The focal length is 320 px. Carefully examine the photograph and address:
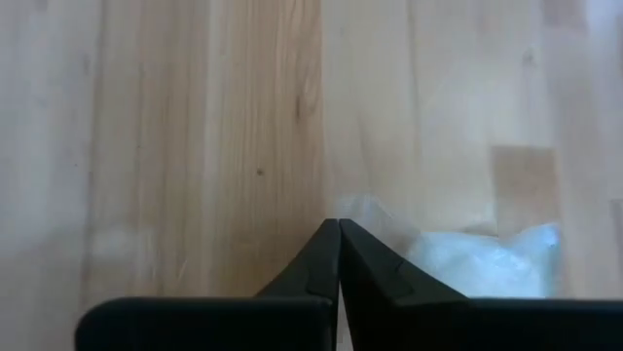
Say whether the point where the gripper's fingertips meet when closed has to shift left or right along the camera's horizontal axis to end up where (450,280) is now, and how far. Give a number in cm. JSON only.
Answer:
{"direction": "right", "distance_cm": 4.7}

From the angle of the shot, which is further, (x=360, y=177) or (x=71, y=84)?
(x=360, y=177)

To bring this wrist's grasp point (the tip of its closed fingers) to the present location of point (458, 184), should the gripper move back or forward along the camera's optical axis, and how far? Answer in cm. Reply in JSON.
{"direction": "forward", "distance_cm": 3.1}

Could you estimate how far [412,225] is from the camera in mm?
130

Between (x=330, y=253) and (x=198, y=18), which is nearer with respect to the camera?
(x=330, y=253)

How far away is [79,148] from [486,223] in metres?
0.159

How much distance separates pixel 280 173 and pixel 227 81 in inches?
1.47

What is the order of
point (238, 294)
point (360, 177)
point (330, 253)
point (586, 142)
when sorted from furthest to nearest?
point (586, 142) > point (360, 177) > point (238, 294) > point (330, 253)

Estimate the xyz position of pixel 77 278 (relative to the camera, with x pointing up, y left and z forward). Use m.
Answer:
(-0.028, 0.067, 0.089)

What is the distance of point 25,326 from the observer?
8.4 centimetres

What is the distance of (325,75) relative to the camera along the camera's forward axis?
125 millimetres

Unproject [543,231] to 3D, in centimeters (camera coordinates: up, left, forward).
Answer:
(-2.6, -11.4, 15.5)

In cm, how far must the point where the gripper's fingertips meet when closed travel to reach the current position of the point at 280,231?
2.2

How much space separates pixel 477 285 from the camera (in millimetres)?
135

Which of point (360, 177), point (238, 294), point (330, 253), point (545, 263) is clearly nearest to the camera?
point (330, 253)

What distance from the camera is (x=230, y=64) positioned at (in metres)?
0.112

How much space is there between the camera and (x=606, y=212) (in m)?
0.175

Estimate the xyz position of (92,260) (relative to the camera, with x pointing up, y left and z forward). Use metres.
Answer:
(-0.024, 0.064, 0.091)

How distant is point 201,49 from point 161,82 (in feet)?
0.060

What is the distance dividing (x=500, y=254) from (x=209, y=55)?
0.148 metres

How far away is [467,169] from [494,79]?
0.052 m

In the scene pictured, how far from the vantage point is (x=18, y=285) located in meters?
0.084

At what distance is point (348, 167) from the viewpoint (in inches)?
4.84

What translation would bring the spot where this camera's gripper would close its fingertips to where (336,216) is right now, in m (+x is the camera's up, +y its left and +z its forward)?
(0.005, 0.001, 0.009)

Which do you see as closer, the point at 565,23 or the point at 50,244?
the point at 50,244

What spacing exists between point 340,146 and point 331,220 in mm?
33

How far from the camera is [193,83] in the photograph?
10.7 cm
